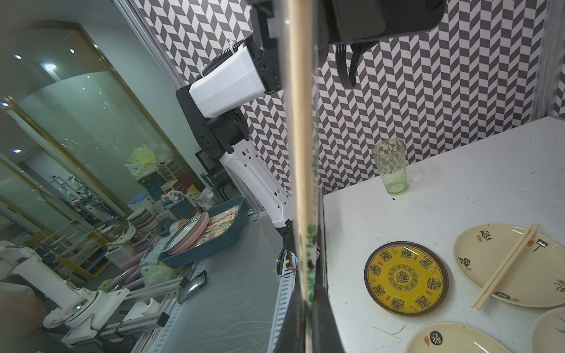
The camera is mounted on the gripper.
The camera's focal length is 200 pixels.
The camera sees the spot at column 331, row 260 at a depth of 505 mm.
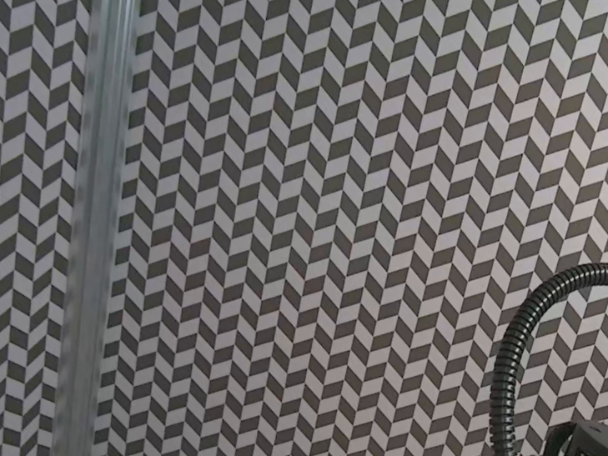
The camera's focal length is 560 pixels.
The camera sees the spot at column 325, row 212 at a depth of 713 mm.
